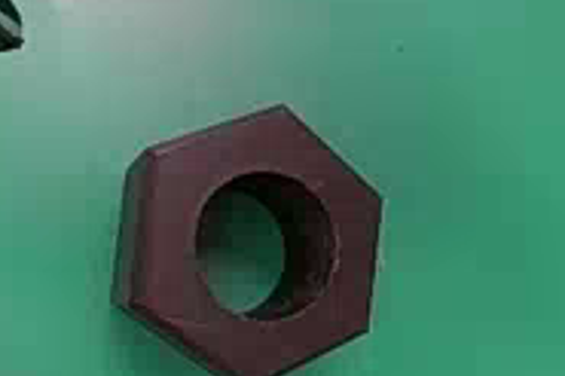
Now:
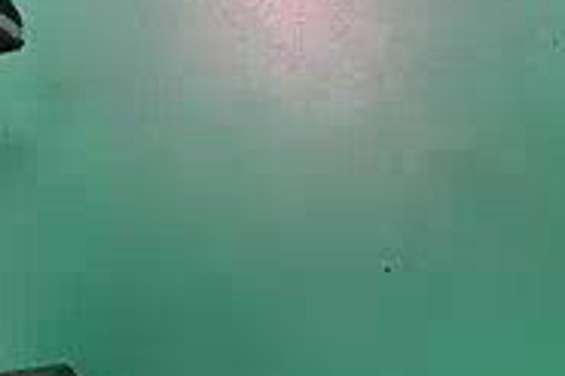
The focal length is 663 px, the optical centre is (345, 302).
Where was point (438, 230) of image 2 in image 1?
[421, 19]
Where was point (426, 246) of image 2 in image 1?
[417, 30]
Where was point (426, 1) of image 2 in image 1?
out of view
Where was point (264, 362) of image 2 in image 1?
[347, 115]
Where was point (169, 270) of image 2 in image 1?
[280, 66]
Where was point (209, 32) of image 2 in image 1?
out of view
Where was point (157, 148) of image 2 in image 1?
out of view
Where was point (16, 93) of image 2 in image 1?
out of view
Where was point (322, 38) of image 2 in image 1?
out of view
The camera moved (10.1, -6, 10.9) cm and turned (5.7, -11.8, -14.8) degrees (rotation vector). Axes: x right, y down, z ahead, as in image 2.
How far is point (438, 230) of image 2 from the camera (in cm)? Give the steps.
In image 1: (421, 19)
Lens distortion: small
Corrected for the turn = (421, 19) rotated by (-5.7, 11.8, 14.8) degrees = (622, 127)
Parallax in x = 622 - 438 = 184 px
Pixels from centre = 622 - 345 = 277 px
Depth = (focal length · move right - pixels from centre · move ahead) / parallax = (663 · 10.1 - 277 · 10.9) / 184 = (6696.3 - 3019.3) / 184 = 3677 / 184 = 20.0 cm
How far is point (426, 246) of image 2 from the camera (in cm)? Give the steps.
In image 1: (417, 30)
Lens distortion: small
Corrected for the turn = (417, 30) rotated by (-5.7, 11.8, 14.8) degrees = (616, 137)
Parallax in x = 616 - 426 = 190 px
Pixels from centre = 616 - 345 = 271 px
Depth = (focal length · move right - pixels from centre · move ahead) / parallax = (663 · 10.1 - 271 · 10.9) / 190 = (6696.3 - 2953.9) / 190 = 3742.4 / 190 = 19.7 cm
